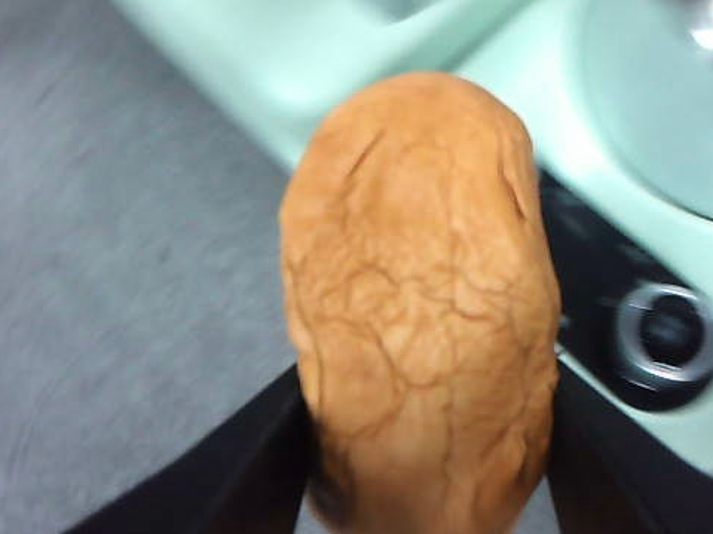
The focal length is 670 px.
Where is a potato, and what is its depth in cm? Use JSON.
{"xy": [419, 282], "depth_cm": 10.8}
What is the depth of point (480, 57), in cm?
28.4
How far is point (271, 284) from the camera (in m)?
0.309
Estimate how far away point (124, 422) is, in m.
0.289
